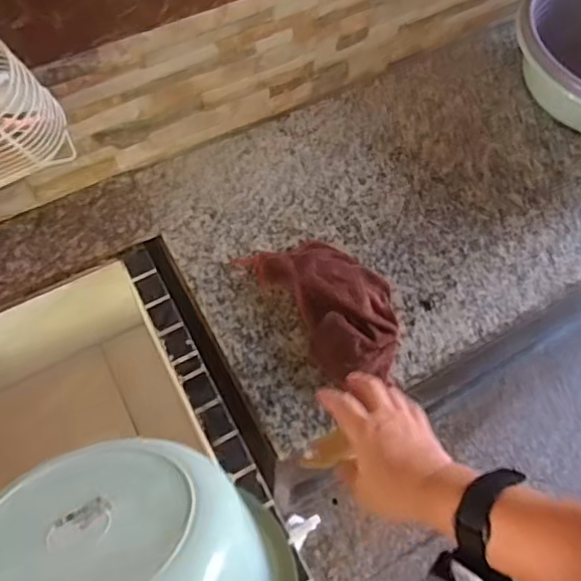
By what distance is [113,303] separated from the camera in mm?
883

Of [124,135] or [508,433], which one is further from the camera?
[508,433]

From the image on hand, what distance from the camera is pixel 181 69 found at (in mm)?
698

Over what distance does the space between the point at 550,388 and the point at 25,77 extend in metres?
1.406

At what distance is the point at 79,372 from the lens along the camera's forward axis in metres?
0.911

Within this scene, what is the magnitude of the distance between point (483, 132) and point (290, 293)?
39.9 cm

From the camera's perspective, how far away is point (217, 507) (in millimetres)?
491

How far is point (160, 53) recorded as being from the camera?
66.4 centimetres

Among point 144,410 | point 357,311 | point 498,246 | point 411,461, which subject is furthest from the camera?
point 144,410

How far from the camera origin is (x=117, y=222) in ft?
2.512

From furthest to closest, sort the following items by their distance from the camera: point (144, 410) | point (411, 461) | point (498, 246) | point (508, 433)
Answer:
point (508, 433), point (144, 410), point (498, 246), point (411, 461)

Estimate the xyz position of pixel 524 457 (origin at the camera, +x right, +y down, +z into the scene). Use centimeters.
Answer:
(55.5, 39.2, 145.3)

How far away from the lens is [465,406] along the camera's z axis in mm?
1470

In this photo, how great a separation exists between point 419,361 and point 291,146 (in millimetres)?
350

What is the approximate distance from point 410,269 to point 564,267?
0.208 metres

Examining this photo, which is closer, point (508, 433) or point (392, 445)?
point (392, 445)

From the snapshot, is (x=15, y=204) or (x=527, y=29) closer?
(x=15, y=204)

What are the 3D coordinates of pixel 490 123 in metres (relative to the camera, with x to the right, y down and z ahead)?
(0.302, -0.251, 0.881)

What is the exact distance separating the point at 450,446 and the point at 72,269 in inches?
40.11

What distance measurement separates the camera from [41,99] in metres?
0.533

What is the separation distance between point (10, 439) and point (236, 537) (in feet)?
1.704

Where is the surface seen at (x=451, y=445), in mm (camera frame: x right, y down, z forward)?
(375, 358, 1430)

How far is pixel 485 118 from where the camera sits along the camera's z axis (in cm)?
88.5
